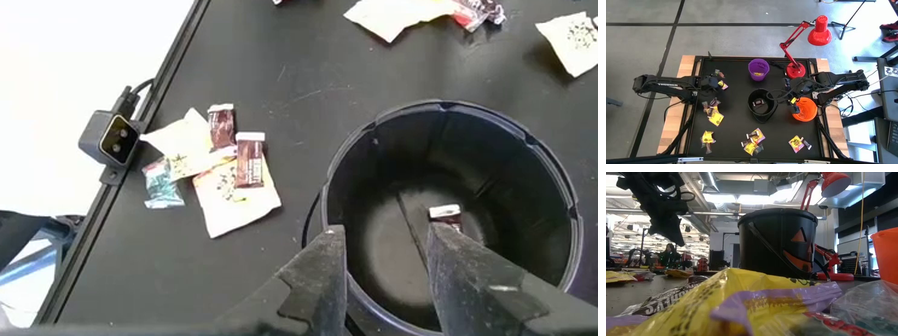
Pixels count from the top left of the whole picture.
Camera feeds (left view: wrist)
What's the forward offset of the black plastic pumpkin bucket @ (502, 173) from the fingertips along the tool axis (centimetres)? Approx. 23.0 cm.
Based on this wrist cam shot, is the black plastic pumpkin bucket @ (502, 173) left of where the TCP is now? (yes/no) no
